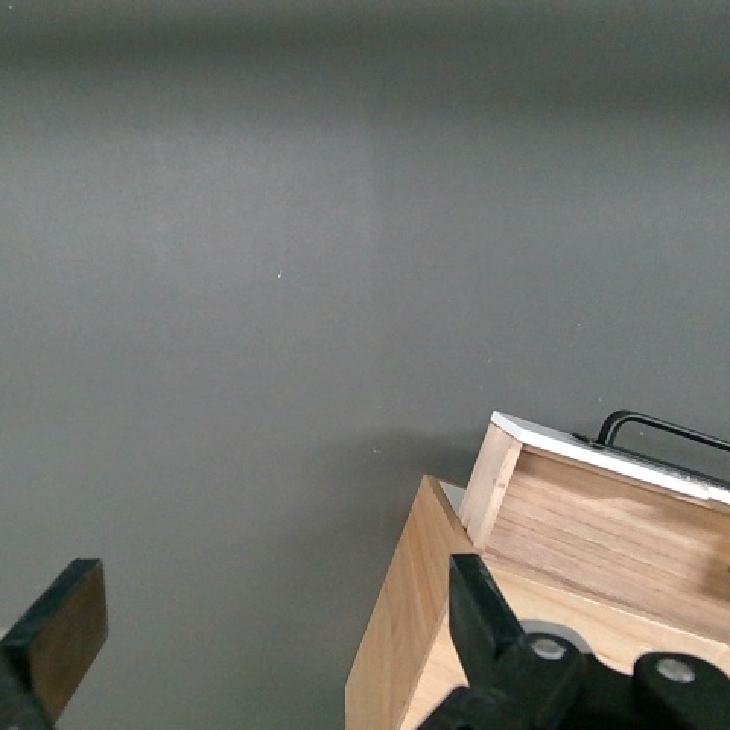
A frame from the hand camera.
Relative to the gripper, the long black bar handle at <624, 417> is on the right.
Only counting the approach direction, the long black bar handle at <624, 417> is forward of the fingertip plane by 0.299 m.
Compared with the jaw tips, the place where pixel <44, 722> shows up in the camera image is lower.
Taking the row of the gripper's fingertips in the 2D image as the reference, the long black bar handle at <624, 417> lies above it.
